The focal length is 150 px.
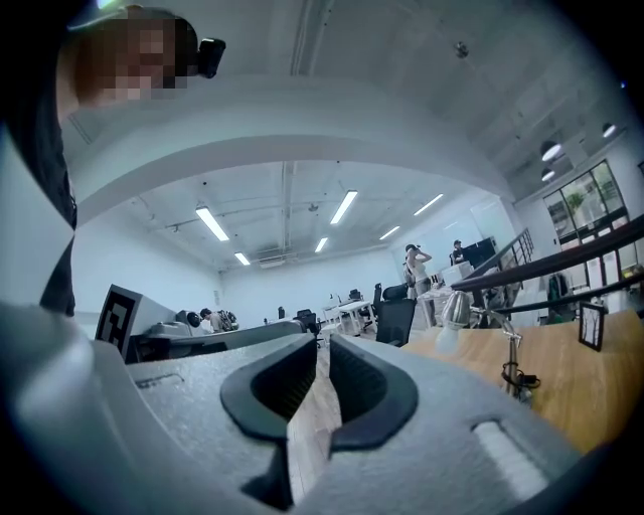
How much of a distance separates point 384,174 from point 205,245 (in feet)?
16.80

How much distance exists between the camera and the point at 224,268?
4.76 meters

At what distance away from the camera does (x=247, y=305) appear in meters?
4.77

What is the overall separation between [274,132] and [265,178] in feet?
6.35

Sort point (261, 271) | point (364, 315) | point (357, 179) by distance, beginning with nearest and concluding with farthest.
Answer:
point (357, 179) < point (364, 315) < point (261, 271)

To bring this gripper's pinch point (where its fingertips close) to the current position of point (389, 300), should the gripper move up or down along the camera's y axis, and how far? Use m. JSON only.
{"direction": "down", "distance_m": 0.401}

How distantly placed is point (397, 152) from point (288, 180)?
6.657 ft

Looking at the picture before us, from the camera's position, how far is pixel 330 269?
17.588ft

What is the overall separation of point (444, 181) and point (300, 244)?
5.28 m

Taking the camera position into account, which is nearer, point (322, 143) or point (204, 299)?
point (322, 143)

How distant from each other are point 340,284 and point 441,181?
4799 millimetres

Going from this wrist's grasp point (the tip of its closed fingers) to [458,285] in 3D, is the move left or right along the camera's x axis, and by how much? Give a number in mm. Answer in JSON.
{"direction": "right", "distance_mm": 949}

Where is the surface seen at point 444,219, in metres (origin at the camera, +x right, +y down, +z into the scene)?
(4.008, -1.246, 4.180)

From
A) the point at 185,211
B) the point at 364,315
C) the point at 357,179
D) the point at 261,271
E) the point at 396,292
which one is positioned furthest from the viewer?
the point at 261,271

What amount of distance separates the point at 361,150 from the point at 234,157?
0.87 m

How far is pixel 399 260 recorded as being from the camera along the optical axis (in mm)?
5474

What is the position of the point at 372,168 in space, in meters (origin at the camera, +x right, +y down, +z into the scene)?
(1.080, -1.956, 2.968)

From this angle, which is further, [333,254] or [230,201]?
[333,254]

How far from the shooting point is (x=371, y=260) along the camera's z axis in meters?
5.57

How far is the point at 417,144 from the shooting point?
3.539 feet

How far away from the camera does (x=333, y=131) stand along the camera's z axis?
82.3 centimetres

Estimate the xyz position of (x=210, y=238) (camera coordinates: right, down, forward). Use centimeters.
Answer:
(-301.2, -48.8, 347.5)

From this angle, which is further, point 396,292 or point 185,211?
point 185,211

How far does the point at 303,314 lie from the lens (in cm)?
308.6

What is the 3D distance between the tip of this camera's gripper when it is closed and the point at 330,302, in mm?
5267

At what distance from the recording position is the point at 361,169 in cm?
293.9

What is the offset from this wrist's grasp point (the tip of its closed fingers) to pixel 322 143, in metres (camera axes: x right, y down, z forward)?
(-0.001, -0.788, 0.734)
